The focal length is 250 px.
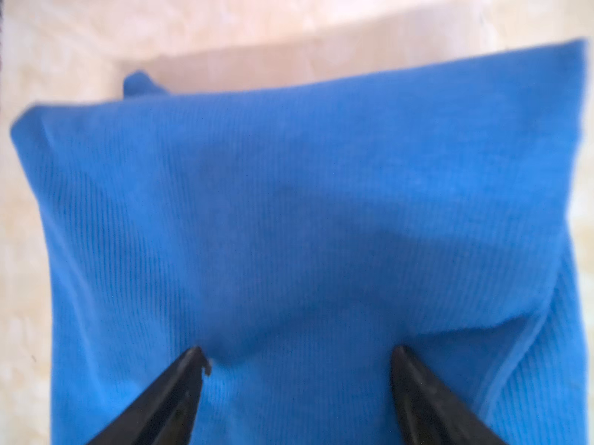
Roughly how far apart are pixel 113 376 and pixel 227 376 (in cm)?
5.3

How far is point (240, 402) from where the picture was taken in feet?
0.317

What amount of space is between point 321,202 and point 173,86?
9.9 cm

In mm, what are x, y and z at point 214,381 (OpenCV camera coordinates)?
(-32, 58, 98)

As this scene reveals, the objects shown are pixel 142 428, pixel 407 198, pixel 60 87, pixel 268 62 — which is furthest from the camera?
pixel 60 87

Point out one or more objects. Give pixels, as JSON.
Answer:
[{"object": "cloth", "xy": [281, 211]}]

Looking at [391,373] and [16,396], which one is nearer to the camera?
[391,373]

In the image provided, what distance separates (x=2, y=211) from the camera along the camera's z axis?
0.158m

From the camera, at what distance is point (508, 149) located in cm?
7.6

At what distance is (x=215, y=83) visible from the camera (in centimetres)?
11.9

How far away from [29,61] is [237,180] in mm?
174

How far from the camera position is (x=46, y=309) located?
0.149 m

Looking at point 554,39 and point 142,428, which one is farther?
point 554,39

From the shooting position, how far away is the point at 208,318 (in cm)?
9.6

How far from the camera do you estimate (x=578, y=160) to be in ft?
0.276

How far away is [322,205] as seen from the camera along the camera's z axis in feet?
0.284

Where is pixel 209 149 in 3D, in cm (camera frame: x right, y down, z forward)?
(-3.2, -2.5, 9.0)

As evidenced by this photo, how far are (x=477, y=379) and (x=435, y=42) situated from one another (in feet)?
0.364
